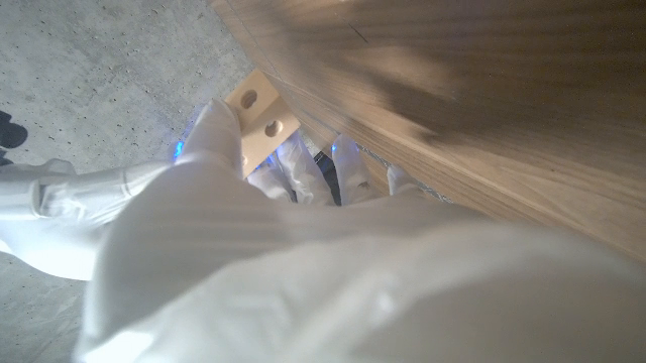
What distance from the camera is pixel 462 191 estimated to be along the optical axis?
0.221 meters

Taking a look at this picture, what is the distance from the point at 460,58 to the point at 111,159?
2.822 ft

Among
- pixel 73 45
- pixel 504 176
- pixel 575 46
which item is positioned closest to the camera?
pixel 575 46

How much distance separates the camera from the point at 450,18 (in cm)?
11.1

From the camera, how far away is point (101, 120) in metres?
0.602

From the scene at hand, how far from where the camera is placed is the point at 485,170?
0.173 meters

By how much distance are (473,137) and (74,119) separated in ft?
2.784

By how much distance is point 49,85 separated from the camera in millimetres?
528

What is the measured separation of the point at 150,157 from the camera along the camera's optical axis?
2.315ft

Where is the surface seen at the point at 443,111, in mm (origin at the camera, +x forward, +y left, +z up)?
(162, -91, 50)

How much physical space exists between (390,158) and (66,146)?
0.807 m

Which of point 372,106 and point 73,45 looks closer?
point 372,106

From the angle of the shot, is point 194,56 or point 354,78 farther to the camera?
point 194,56

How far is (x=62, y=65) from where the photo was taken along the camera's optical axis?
524 mm

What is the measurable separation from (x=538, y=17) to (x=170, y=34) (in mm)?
769

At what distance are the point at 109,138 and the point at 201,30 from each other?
37.9 cm

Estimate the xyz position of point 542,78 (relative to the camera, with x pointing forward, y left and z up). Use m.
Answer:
(0.097, -0.097, 0.043)

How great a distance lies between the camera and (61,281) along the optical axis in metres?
0.740

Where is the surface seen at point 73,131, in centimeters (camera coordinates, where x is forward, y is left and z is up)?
(58.1, 63.3, 13.3)

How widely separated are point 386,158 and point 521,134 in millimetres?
210

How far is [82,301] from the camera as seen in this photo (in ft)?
2.653

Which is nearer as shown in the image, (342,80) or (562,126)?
(562,126)

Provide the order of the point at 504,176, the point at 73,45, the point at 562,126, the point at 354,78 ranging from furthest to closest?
the point at 73,45 > the point at 354,78 > the point at 504,176 > the point at 562,126
